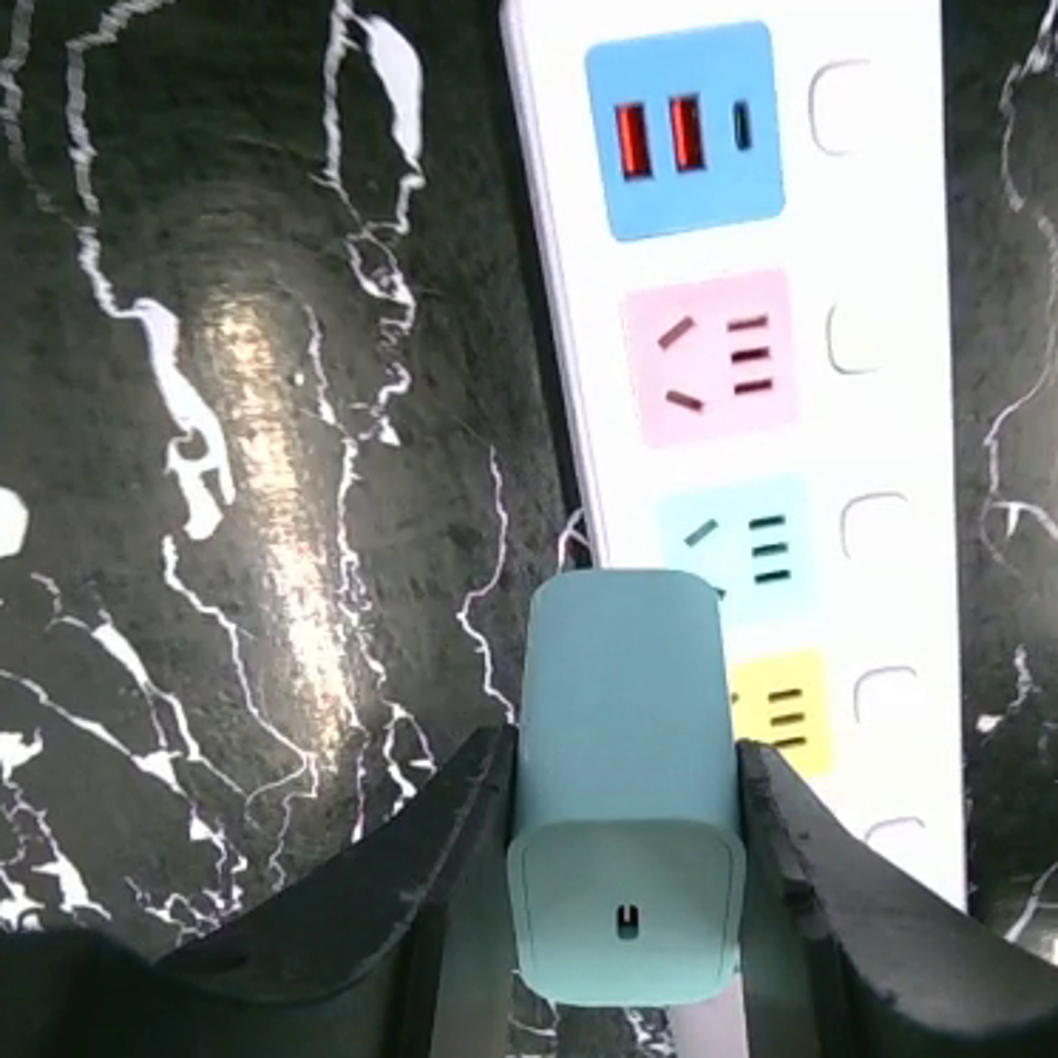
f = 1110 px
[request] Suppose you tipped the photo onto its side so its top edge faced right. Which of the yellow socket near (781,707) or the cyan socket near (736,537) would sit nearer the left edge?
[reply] The yellow socket
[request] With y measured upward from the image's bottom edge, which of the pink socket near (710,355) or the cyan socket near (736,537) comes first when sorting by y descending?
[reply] The pink socket
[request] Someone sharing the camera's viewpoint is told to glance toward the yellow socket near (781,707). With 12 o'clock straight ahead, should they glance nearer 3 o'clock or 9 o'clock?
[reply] 3 o'clock
